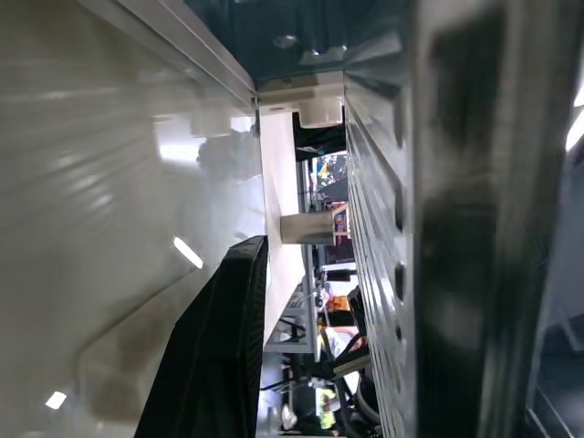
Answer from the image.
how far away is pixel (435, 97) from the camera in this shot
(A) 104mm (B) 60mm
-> B
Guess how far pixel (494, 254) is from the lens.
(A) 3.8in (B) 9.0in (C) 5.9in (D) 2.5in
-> D
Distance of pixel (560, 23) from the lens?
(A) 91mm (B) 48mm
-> B
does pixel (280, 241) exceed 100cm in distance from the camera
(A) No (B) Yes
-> A
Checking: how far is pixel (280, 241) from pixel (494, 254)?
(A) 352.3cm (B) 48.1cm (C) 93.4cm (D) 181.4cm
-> B
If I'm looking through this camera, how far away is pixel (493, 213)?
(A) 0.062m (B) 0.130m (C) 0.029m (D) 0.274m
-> A
